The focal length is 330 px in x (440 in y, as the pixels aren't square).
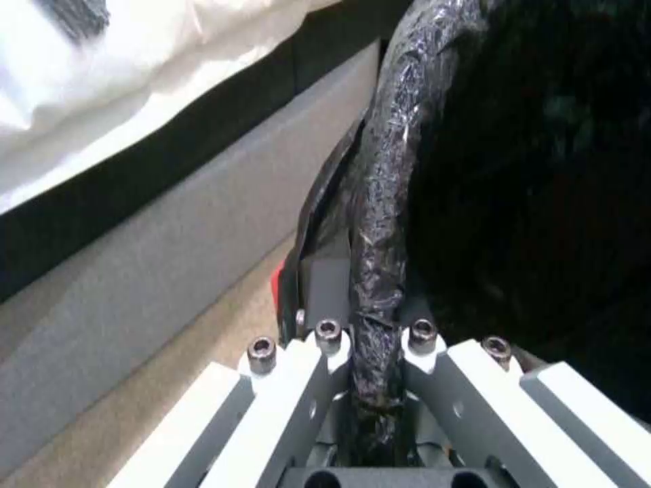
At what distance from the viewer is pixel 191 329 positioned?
1.678 feet

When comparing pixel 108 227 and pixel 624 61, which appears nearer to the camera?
pixel 624 61

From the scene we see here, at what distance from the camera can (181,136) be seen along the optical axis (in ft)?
1.33

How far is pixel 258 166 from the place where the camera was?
1.737ft

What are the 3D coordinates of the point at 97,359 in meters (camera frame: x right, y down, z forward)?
(-0.290, 0.107, 0.415)

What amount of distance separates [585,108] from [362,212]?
0.480 ft

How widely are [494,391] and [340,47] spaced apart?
0.70m

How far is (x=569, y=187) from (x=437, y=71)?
0.14 m

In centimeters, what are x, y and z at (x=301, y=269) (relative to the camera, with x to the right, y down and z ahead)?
(-1.0, 0.7, 13.1)

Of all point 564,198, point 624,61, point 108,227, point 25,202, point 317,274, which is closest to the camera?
point 317,274

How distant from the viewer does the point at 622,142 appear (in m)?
0.17

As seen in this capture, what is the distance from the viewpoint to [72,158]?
0.27 metres

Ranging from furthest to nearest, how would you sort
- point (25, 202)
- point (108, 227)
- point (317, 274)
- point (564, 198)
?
1. point (108, 227)
2. point (25, 202)
3. point (564, 198)
4. point (317, 274)

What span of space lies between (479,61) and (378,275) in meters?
0.09

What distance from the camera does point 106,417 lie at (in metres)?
0.42

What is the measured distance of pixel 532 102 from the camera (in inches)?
6.70

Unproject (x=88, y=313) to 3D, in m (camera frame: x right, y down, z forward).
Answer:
(-0.281, 0.059, 0.386)

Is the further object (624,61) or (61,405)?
(61,405)

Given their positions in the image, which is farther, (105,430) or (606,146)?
(105,430)

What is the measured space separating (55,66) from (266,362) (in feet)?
0.84

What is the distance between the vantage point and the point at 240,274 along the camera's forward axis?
0.57 meters

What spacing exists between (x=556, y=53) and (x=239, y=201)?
0.44 m

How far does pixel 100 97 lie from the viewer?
10.39 inches
